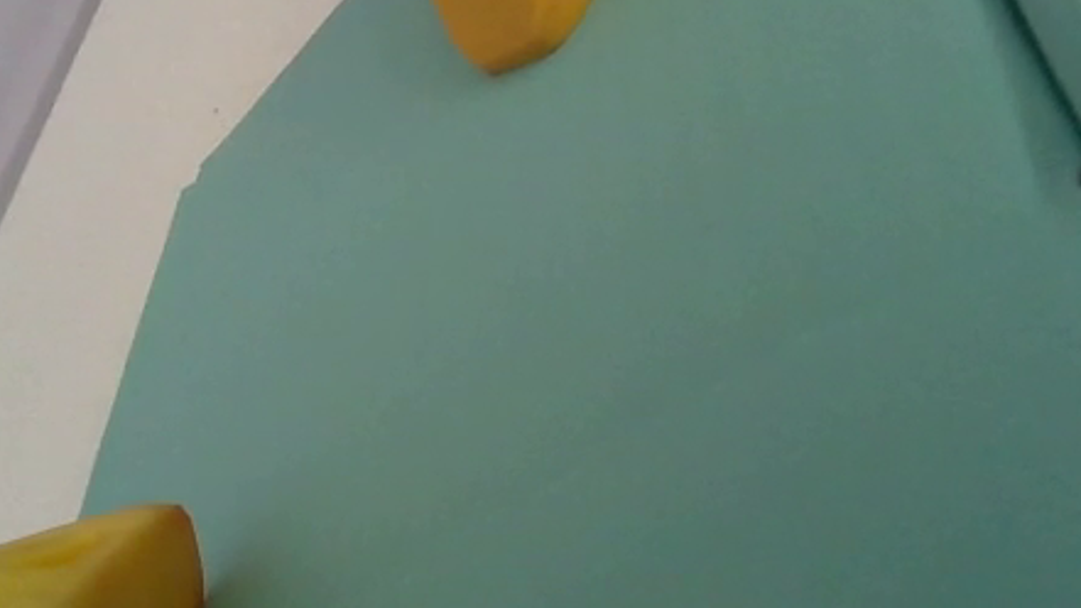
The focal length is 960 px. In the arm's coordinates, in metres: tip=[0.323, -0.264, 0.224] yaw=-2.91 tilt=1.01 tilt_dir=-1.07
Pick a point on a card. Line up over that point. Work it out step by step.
Card: at (734, 349)
Going straight down, the gripper lands at: (597, 557)
Gap right in the image ≈ 0.022 m
Gap up in the image ≈ 0.008 m
Image right, in the arm's axes = (cos(yaw), sin(yaw)) = (cos(-2.91), sin(-2.91)) = (-0.973, -0.230)
Image up, in the arm's axes = (-sin(yaw), cos(yaw)) = (0.230, -0.973)
Move = gap right · image right + gap up · image up = 0.022 · (-0.973, -0.230) + 0.008 · (0.230, -0.973) = (-0.020, -0.013) m
New position = tip + move = (0.323, -0.264) + (-0.020, -0.013) = (0.303, -0.277) m
Distance to move = √((-0.020)² + (-0.013)²) = 0.024 m
Lined up already (within 0.02 m)? 0.024 ≥ 0.02, so no
